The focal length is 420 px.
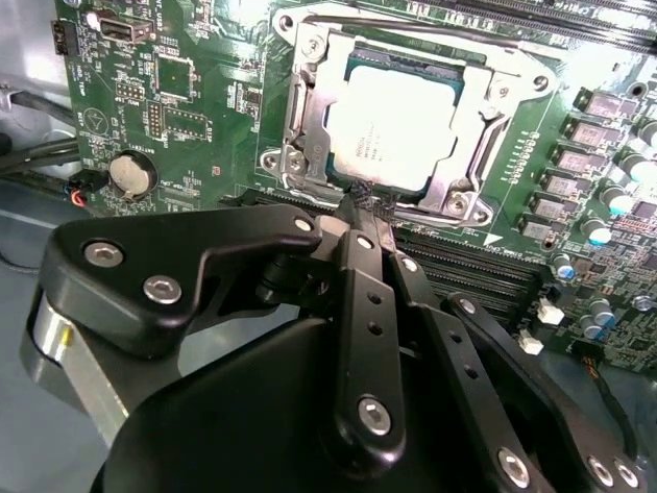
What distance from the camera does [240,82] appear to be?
0.166 meters

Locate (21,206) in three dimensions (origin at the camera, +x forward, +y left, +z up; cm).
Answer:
(22.7, 17.1, 2.2)

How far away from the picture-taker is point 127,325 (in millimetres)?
67

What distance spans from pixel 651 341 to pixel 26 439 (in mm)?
258

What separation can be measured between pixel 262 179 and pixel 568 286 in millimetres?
146

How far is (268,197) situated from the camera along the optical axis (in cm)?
18.9

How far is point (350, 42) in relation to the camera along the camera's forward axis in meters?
0.145

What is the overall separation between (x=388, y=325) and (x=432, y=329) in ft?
0.045

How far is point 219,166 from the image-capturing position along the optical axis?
0.618 feet

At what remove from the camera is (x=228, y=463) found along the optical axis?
5.5 cm

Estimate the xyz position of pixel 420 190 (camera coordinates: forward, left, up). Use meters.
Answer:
(0.170, -0.038, 0.023)

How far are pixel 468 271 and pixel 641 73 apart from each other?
9.7 cm

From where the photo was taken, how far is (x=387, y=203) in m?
0.159

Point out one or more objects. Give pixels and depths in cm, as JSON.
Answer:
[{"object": "green motherboard", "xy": [196, 89], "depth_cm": 17.1}, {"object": "cpu cover", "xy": [471, 151], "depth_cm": 15.8}, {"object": "coin battery", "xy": [134, 175], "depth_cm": 19.3}]

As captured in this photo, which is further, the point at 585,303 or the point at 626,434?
the point at 585,303

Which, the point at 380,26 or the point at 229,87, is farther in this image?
the point at 229,87

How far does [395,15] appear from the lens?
0.141m

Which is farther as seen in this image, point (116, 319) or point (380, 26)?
point (380, 26)
